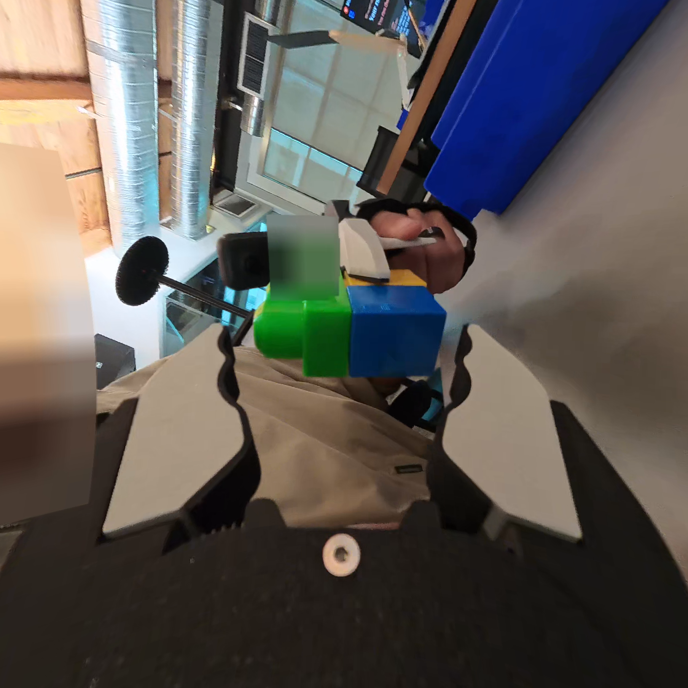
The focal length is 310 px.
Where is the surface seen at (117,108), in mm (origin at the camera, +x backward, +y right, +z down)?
(-2236, -1654, -1718)

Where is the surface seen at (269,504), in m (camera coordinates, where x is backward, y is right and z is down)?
(-0.059, -0.014, 0.031)

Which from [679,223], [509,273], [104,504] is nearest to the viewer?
[104,504]

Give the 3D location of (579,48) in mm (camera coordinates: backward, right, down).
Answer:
(-256, 199, -249)

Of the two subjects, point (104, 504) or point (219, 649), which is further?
point (104, 504)

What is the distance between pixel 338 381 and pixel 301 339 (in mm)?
345

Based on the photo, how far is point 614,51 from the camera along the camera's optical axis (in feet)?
0.838

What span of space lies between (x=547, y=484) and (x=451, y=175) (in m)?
0.358

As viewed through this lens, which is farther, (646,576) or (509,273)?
(509,273)

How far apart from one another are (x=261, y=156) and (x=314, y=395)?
5.447m

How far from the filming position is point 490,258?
0.349 metres

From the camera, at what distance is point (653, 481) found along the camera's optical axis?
0.122 metres

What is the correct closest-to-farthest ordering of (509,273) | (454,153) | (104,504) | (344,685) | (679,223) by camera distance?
(344,685) → (104,504) → (679,223) → (509,273) → (454,153)

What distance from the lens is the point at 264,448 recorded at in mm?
323

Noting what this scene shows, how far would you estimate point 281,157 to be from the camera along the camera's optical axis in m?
4.882

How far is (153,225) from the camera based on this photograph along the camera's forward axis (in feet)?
10.057

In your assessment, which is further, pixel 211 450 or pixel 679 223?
pixel 679 223

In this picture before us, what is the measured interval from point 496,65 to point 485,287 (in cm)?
19.6

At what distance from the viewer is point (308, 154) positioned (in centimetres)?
478.4

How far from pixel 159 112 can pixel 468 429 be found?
14.247 ft

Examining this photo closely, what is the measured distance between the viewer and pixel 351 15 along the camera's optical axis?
2.817 metres

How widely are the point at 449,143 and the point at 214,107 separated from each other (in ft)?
12.206

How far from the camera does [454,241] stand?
0.230 meters
